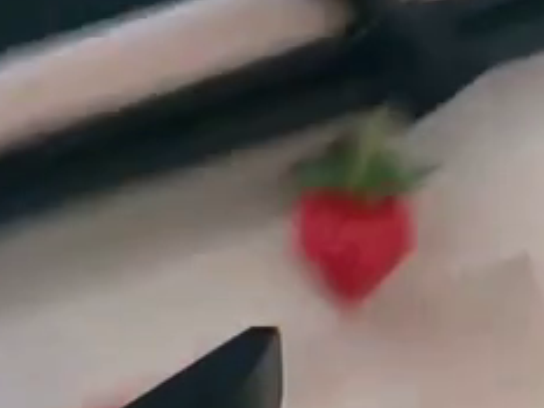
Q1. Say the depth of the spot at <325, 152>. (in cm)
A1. 20.5 cm

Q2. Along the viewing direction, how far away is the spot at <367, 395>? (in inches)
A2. 8.3 in

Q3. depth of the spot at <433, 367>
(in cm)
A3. 20.9 cm

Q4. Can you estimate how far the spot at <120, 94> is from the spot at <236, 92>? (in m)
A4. 0.031 m

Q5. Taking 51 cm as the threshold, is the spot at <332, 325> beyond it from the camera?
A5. nope

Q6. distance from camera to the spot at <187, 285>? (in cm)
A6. 21.6 cm

